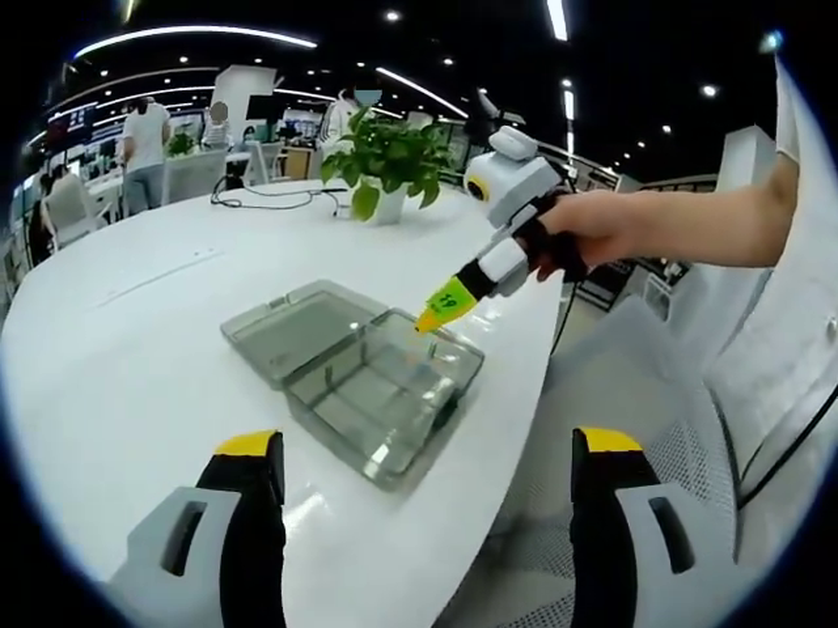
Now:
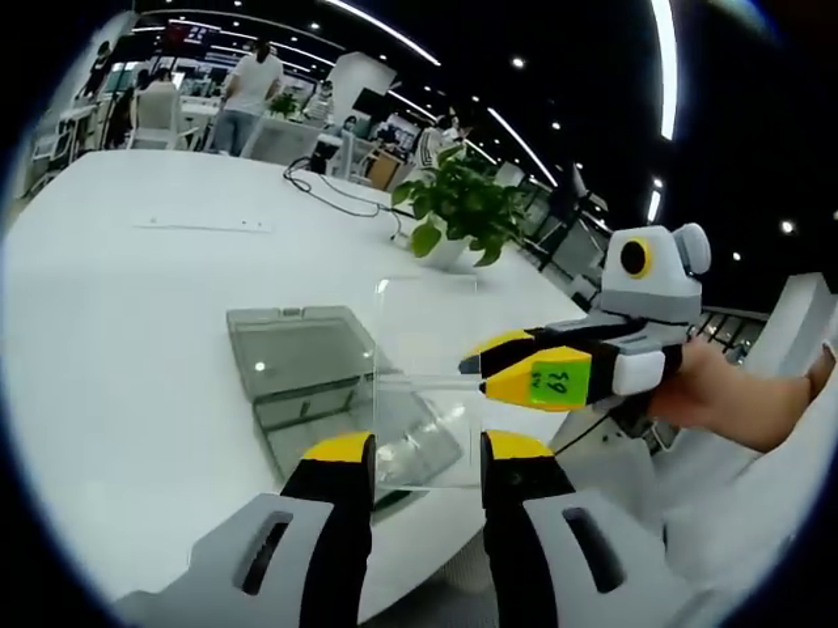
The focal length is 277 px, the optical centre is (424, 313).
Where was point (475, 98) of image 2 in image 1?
[361, 64]
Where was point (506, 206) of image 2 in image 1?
[428, 144]
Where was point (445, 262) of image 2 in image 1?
[392, 215]
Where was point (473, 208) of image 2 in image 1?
[399, 156]
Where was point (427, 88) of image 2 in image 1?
[311, 72]
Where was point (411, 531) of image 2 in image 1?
[475, 447]
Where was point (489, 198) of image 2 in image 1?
[410, 142]
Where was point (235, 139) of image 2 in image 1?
[148, 196]
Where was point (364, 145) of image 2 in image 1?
[271, 148]
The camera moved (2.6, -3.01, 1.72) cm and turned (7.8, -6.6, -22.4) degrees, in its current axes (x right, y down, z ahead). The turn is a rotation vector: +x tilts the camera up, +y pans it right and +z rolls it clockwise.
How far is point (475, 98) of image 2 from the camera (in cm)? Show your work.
In image 1: (361, 64)
Lens distortion: too large to triangulate
Depth: about 394.2 cm
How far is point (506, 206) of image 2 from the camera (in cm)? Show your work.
In image 1: (428, 144)
Lens distortion: too large to triangulate
Depth: about 62.8 cm
